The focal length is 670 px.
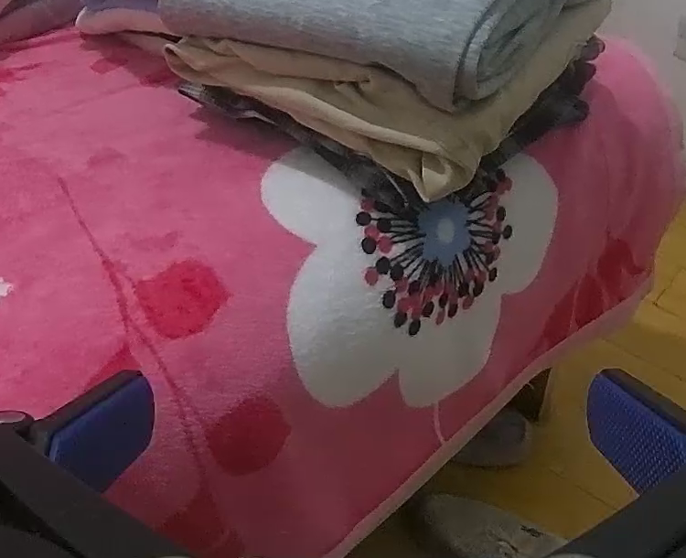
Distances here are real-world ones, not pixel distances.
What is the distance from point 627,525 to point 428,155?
31.8 cm

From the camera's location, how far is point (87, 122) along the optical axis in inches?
20.86

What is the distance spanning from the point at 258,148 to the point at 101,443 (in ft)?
1.234

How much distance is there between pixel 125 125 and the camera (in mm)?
516

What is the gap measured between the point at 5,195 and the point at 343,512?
319mm

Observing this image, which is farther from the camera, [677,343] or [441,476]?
[677,343]

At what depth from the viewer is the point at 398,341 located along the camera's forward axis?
0.420 meters

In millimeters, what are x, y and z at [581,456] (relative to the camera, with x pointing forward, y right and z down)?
(853, 315, 242)

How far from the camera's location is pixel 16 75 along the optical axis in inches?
25.13

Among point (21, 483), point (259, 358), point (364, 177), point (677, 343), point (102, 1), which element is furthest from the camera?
point (677, 343)

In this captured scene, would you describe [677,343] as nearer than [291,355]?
No

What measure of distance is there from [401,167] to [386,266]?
62mm

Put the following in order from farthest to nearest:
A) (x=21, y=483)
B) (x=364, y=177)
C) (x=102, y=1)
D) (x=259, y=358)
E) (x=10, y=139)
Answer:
(x=102, y=1) → (x=10, y=139) → (x=364, y=177) → (x=259, y=358) → (x=21, y=483)

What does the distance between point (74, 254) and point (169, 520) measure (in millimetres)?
161

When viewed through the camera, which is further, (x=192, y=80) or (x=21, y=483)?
(x=192, y=80)

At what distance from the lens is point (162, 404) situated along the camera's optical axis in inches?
12.80

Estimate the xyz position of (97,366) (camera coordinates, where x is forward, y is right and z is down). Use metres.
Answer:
(0.323, -0.122, 0.045)

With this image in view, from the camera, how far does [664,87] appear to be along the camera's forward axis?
582 mm

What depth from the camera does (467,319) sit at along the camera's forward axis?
0.466 metres

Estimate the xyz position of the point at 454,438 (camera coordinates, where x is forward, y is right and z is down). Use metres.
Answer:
(0.525, 0.087, 0.127)

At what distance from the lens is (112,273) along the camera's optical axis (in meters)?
0.366

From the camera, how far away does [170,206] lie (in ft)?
1.359

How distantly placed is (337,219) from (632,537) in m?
0.353
